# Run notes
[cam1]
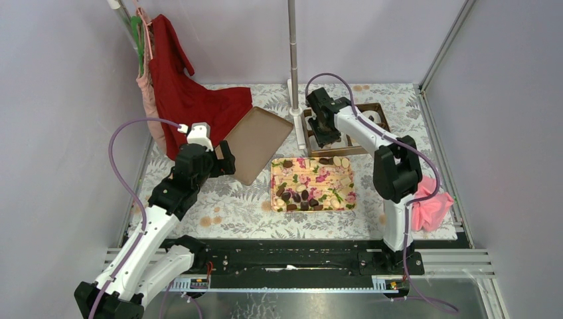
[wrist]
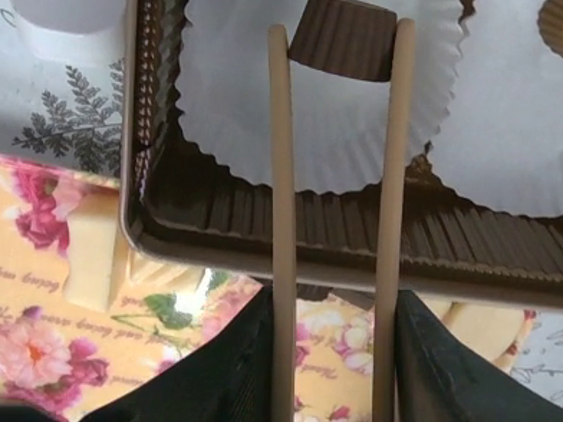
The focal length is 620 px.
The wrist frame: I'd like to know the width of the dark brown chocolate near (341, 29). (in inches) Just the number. 0.9
